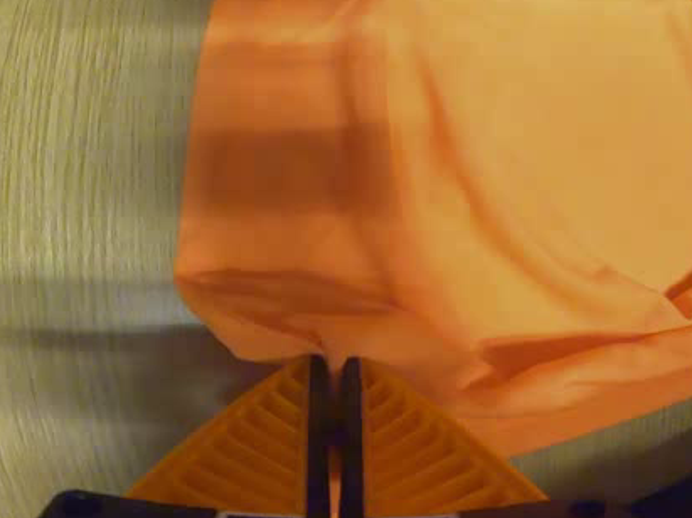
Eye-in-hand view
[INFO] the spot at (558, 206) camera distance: 226mm.
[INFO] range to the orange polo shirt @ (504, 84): 226mm.
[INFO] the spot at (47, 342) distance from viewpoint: 178mm.
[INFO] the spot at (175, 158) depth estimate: 196mm.
